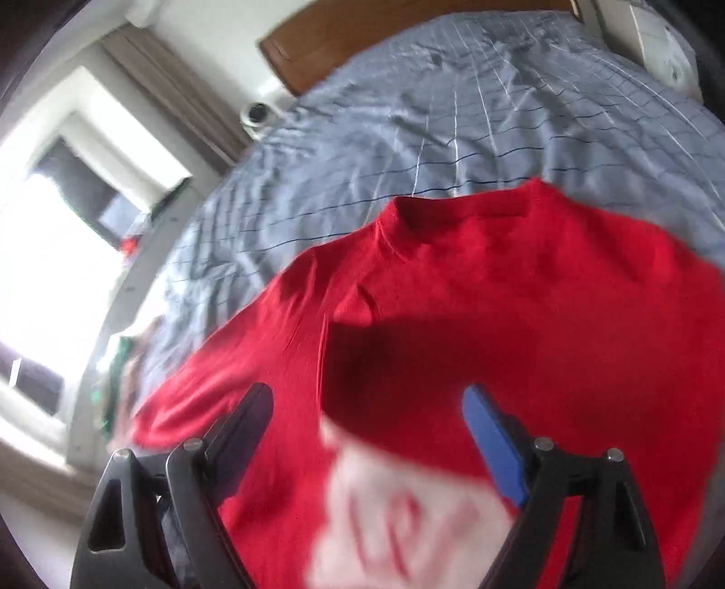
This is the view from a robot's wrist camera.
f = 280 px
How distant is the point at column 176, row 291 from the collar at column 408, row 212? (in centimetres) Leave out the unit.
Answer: 51.5
